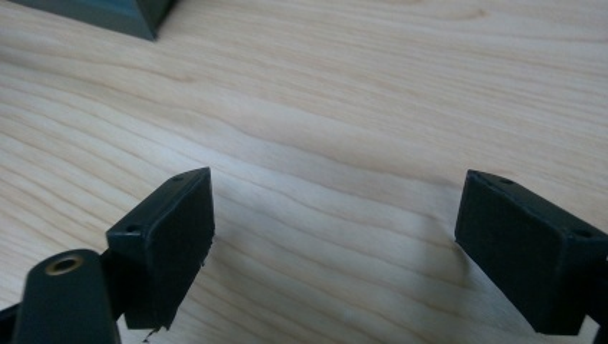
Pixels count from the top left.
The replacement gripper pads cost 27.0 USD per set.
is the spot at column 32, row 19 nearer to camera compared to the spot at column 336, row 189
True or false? false
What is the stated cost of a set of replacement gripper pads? 27.0 USD per set
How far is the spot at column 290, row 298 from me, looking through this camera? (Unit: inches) 3.8 inches or so.
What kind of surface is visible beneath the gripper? It is a pale surface with a visible wood grain.
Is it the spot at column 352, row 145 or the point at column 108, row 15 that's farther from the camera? My answer is the point at column 108, row 15.
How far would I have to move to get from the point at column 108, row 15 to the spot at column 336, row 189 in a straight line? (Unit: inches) About 5.8 inches apart.
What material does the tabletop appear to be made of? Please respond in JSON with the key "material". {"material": "wood or wood-effect laminate"}
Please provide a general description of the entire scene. Two dark gripper jaws are seen at the left and right sides of the view, with an open gap between them. Below them is a light, wood-grained surface that is mostly empty. Part of a dark object with straight edges is visible in the upper left corner.
